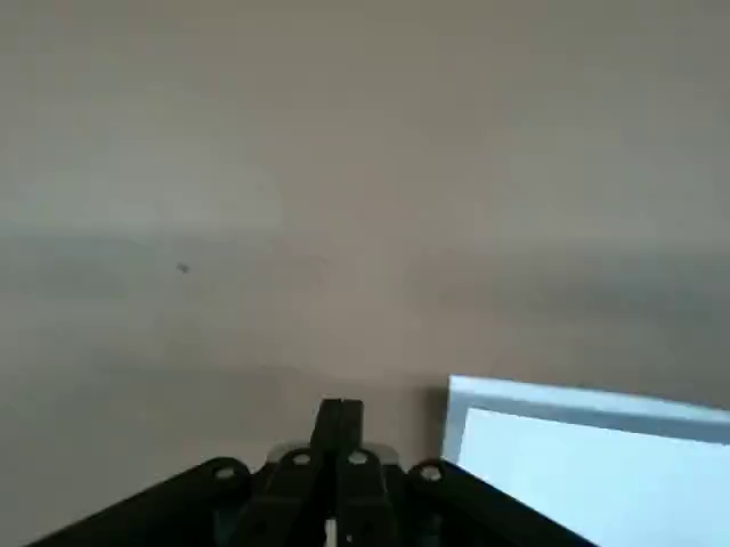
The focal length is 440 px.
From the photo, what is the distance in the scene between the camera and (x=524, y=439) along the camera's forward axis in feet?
0.701

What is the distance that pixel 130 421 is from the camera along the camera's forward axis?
0.224 m

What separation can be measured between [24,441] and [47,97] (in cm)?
17.5

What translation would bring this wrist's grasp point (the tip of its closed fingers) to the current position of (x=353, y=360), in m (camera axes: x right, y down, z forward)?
(0.001, -0.011, 0.060)

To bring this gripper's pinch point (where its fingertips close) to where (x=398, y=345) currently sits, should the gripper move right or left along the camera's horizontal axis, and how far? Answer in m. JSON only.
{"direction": "right", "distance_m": 0.024}

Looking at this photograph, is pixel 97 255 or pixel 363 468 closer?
pixel 363 468

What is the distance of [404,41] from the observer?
0.205 m

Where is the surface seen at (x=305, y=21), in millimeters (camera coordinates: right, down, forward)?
(-29, -122, 207)

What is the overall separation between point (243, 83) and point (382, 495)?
0.193 metres

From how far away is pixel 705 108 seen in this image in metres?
0.200

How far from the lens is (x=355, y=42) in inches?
8.11

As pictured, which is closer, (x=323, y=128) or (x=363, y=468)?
(x=363, y=468)

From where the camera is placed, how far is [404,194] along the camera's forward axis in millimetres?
210

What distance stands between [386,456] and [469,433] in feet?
0.378

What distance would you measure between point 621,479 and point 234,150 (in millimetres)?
245

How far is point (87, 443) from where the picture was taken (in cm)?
22.6

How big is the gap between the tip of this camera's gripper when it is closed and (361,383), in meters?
0.061

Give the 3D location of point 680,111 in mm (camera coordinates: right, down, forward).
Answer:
(144, -77, 201)

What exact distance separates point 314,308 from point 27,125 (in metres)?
0.168

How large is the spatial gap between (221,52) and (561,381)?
0.226 meters

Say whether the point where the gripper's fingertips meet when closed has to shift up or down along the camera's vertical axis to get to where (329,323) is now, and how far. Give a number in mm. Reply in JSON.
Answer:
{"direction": "up", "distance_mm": 30}

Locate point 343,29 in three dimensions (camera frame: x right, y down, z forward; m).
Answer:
(-0.011, -0.118, 0.206)

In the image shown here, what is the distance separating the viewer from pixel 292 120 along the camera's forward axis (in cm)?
21.0

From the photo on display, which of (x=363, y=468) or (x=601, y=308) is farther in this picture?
(x=601, y=308)

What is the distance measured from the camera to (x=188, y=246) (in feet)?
0.710
